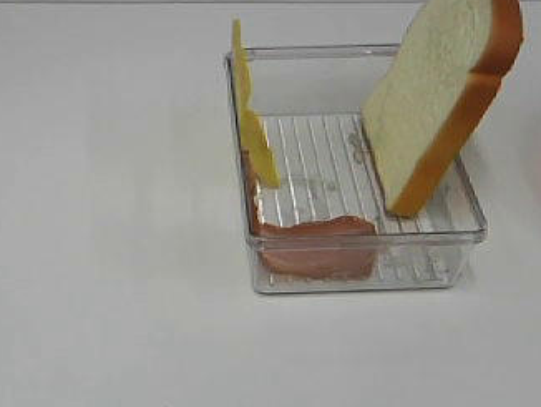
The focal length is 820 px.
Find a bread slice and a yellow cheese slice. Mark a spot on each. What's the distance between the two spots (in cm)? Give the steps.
Bread slice: pixel (424, 108), depth ≈ 49.2 cm
Yellow cheese slice: pixel (251, 130), depth ≈ 52.2 cm
Offset in the image plane ≈ 10.2 cm
Depth offset = 52.2 − 49.2 = 3.0 cm
Straight-line distance = √(offset in the image plane² + depth offset²) = √(10.2² + 3.0²) = 10.6 cm
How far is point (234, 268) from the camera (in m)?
0.491
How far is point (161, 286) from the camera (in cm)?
47.9
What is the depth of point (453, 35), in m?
0.473
